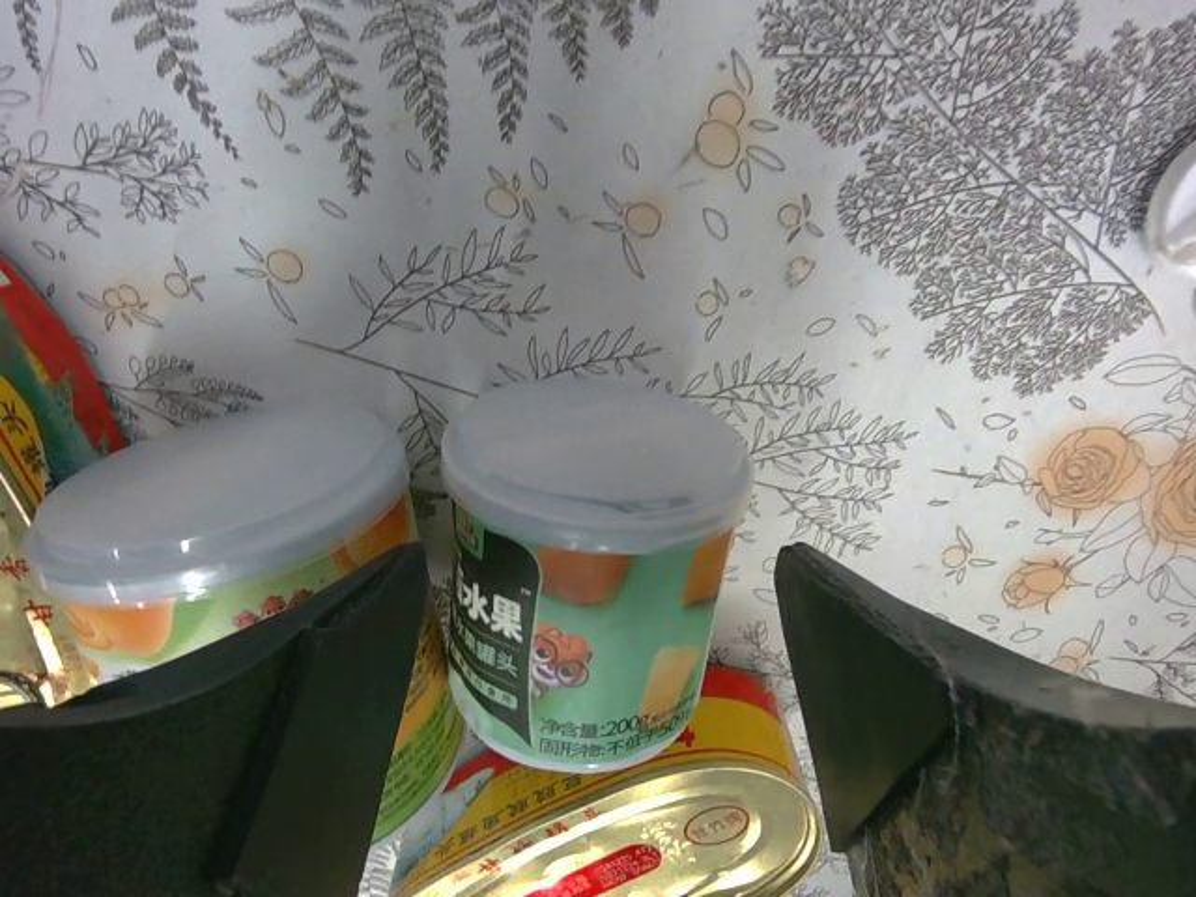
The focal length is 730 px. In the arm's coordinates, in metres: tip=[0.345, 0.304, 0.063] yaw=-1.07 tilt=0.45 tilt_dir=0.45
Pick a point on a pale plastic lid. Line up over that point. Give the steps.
Pale plastic lid: at (583, 466)
Going straight down, the gripper lands at: (601, 548)
Offset right in the image: about -0.003 m
Offset up in the image: about 0.017 m
Image right, in the arm's axes = (cos(yaw), sin(yaw)) = (cos(-1.07), sin(-1.07)) = (0.480, -0.877)
Image up, in the arm's axes = (-sin(yaw), cos(yaw)) = (0.877, 0.480)
Move = offset right * image right + offset up * image up = -0.003 * (0.480, -0.877) + 0.017 * (0.877, 0.480) = (0.013, 0.011) m
New position = tip + move = (0.345, 0.304) + (0.013, 0.011) = (0.358, 0.315) m
Distance to move = sqrt(0.013^2 + 0.011^2) = 0.017 m
Lined up to begin with (within 0.02 m)? 0.017 < 0.02, so yes
